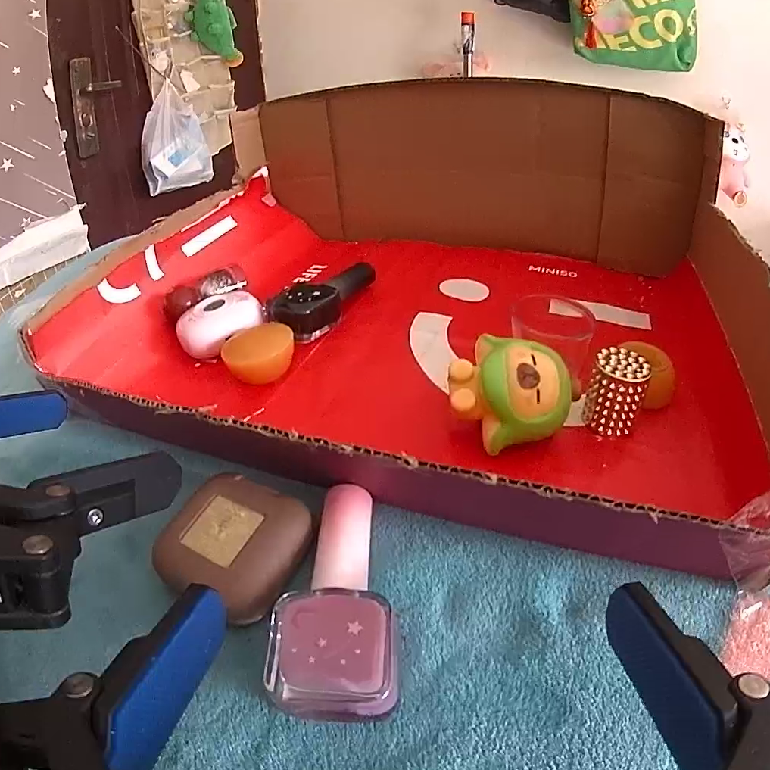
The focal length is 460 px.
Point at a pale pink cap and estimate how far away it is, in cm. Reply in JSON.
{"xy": [343, 549], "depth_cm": 14.0}
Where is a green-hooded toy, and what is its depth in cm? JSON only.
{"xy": [515, 388], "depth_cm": 16.1}
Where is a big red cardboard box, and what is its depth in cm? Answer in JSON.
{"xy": [478, 193], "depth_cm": 30.7}
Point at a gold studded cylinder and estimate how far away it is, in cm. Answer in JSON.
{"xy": [621, 378], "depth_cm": 16.7}
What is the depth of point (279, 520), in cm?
14.6
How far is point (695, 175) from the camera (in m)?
0.233
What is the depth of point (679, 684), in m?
0.069
